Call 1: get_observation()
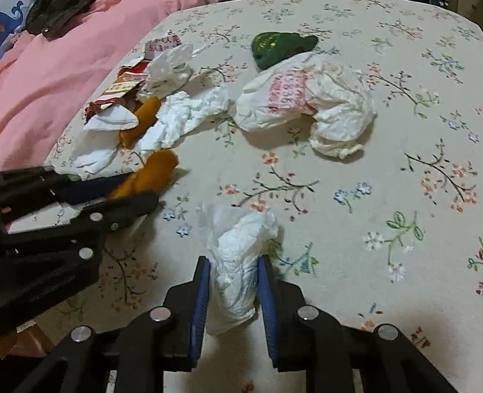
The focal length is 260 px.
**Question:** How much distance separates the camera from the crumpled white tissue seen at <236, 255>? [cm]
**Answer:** 11.7

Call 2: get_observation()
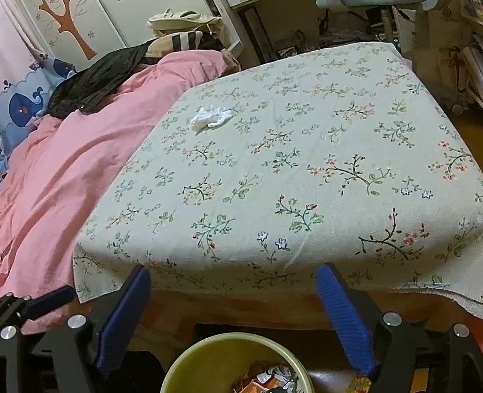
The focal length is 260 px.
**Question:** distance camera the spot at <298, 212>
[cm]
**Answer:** 21.3

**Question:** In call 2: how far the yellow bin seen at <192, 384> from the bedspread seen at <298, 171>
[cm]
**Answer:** 36.2

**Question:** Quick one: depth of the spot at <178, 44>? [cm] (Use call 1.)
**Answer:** 25.9

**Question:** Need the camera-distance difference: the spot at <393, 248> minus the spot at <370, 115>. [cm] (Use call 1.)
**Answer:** -3.2

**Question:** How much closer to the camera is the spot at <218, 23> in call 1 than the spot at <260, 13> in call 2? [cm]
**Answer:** 118.6

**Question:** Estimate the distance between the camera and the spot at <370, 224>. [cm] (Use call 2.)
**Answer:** 17.4

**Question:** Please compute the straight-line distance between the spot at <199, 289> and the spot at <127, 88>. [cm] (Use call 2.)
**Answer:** 76.7

